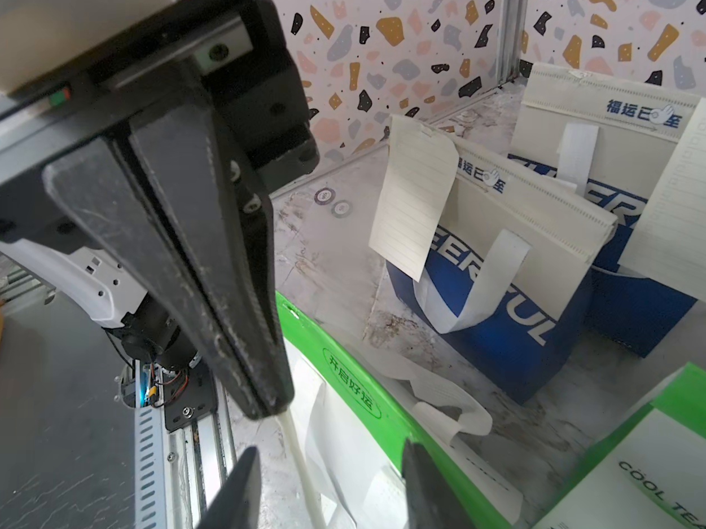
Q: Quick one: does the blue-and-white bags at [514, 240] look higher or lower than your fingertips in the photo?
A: Higher.
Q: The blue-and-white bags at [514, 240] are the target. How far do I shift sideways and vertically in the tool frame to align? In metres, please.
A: Right: 0.134 m; down: 0.036 m.
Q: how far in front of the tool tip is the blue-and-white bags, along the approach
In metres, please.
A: 0.199 m.
